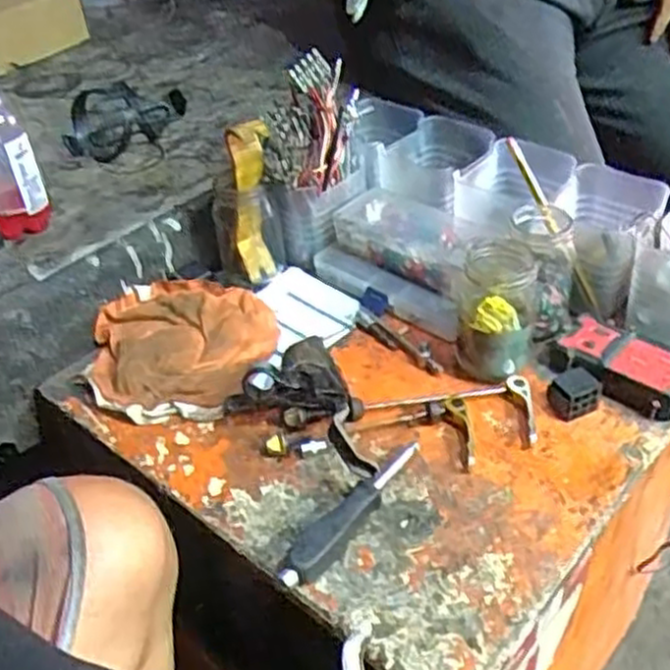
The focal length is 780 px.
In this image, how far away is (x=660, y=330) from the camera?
647mm

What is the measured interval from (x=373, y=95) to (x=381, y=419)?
41.8cm

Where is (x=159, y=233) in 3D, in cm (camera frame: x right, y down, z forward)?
(-16.6, -9.7, 74.2)

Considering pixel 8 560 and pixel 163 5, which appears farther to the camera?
pixel 163 5

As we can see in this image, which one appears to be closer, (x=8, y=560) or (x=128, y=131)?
(x=8, y=560)

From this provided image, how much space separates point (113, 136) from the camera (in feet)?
2.824

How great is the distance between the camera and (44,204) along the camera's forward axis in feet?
2.347

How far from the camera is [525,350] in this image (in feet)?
2.054

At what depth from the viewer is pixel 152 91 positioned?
94.8 centimetres

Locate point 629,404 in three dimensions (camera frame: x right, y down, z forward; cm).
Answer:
(22.9, 5.4, 61.0)

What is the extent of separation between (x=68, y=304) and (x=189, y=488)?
21.5cm

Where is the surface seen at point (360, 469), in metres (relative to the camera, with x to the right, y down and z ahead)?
(0.018, 0.095, 0.556)

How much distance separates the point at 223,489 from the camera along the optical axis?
0.581m

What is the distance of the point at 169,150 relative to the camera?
2.760 feet

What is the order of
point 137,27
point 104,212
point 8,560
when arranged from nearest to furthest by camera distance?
1. point 8,560
2. point 104,212
3. point 137,27

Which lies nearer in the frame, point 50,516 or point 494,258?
point 50,516

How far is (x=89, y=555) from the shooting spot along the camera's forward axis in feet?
1.527

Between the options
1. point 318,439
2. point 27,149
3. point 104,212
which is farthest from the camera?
point 104,212

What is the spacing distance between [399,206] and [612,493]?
0.342m

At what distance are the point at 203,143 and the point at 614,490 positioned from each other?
55.0 cm

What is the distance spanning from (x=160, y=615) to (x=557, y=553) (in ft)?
0.863

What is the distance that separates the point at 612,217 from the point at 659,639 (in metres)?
0.555

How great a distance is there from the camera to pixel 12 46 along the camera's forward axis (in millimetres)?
1070
